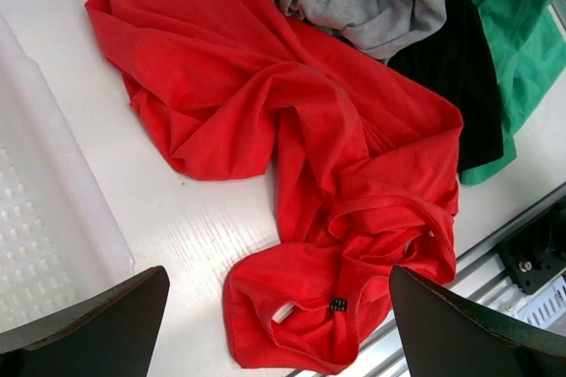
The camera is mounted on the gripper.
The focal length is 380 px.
<question>Quick one: lateral offset from the jaws to the red cloth near x=358, y=186? No need to be exact.</question>
<answer>right 7 centimeters</answer>
<question>How far does the hand need to go straight ahead to be even with the red cloth near x=358, y=186? No need to be exact.</question>
<answer>roughly 17 centimeters</answer>
